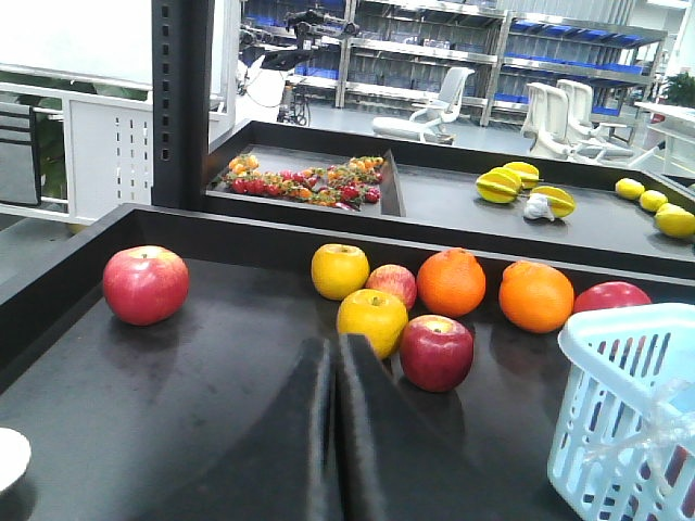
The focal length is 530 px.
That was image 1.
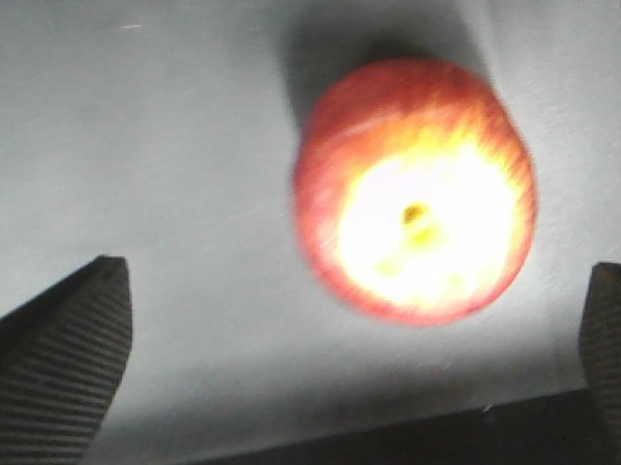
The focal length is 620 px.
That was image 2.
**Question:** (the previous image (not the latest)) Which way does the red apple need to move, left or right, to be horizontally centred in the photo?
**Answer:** right

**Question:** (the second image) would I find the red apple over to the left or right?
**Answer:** right

